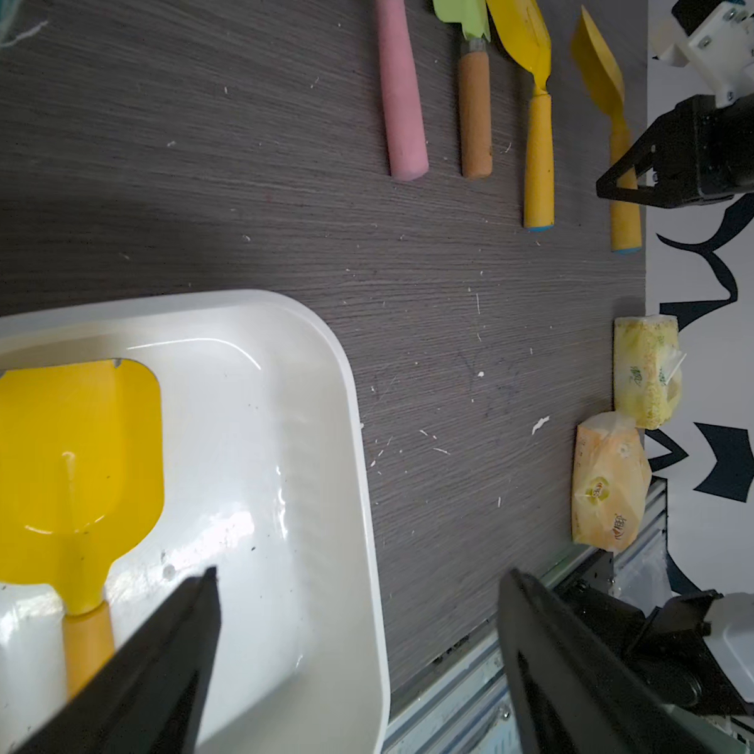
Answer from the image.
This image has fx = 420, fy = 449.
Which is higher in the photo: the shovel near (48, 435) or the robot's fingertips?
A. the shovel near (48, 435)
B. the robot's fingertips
A
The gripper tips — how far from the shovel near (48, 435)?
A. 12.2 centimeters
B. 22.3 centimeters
A
